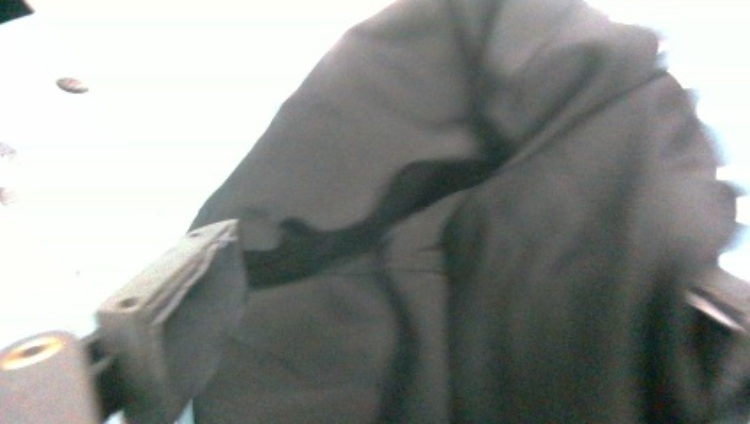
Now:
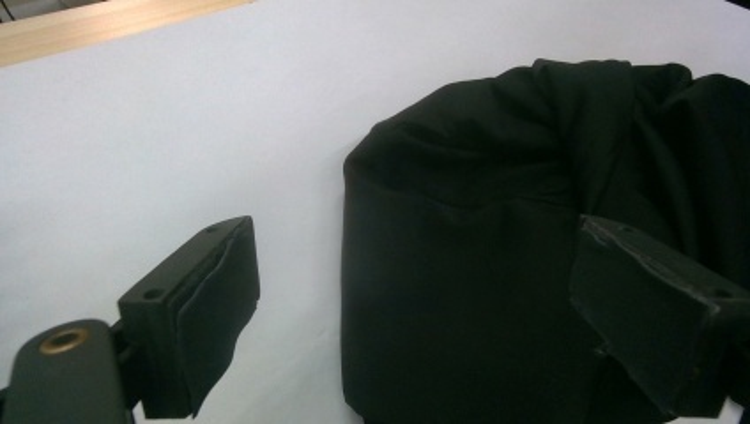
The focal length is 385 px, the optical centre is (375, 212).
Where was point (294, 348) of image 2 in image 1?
out of view
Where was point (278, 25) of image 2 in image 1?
out of view
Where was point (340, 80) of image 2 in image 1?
out of view
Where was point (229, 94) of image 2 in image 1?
out of view
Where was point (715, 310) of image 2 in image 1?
on the gripper
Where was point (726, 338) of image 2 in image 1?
on the gripper
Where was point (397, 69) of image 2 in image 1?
out of view
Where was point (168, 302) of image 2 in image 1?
on the gripper
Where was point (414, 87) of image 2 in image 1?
out of view
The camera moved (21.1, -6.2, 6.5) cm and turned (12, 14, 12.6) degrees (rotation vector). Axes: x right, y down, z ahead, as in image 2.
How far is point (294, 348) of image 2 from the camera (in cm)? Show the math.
In image 1: out of view, so can't triangulate
Depth ≈ 15.2 cm
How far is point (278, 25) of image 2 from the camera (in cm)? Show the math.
In image 1: out of view, so can't triangulate
Depth ≈ 29.1 cm
